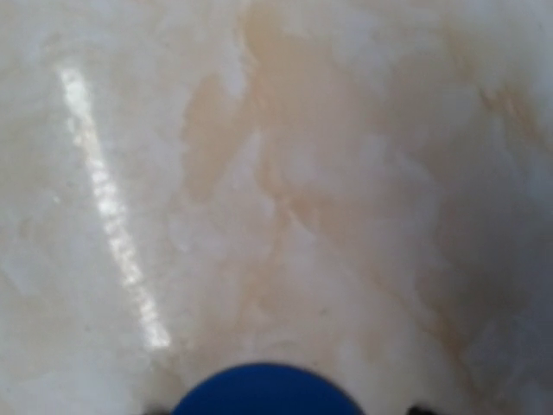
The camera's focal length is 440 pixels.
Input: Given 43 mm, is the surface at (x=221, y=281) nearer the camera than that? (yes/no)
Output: no
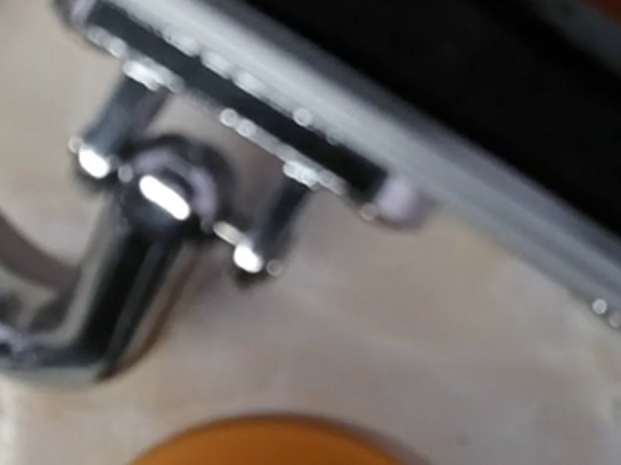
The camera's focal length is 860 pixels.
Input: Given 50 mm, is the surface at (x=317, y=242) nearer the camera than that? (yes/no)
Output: no
